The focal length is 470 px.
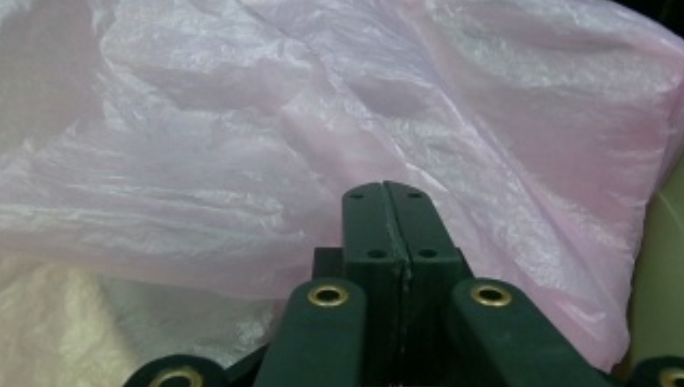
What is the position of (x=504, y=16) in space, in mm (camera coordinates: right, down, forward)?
(66, -72, 193)

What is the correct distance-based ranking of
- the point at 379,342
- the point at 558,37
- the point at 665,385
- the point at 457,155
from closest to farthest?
the point at 665,385 < the point at 379,342 < the point at 457,155 < the point at 558,37

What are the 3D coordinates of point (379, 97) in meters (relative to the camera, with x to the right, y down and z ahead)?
(0.014, -0.036, 0.177)

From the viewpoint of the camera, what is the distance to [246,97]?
0.171 metres

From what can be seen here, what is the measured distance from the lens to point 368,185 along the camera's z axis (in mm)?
129

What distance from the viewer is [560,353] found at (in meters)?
0.061

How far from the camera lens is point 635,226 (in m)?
0.183

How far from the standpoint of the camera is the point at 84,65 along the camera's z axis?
0.178m

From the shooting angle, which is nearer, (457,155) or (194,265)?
(194,265)

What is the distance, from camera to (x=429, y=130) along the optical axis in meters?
0.172

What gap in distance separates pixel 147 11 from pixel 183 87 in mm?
39

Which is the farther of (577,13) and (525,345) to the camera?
(577,13)

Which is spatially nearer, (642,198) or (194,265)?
(194,265)

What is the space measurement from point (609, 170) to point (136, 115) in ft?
0.594

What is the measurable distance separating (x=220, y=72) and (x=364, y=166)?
6.4 centimetres

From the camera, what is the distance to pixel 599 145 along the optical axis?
7.17 inches

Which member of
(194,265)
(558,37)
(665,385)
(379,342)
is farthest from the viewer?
(558,37)

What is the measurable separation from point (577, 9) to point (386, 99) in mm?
85

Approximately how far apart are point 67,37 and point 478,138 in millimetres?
160

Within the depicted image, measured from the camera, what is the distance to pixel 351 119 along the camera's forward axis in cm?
16.4

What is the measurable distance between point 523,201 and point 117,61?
6.18 inches

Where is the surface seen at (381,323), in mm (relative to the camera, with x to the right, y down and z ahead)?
(7, 24, 85)

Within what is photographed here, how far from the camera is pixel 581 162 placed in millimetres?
184
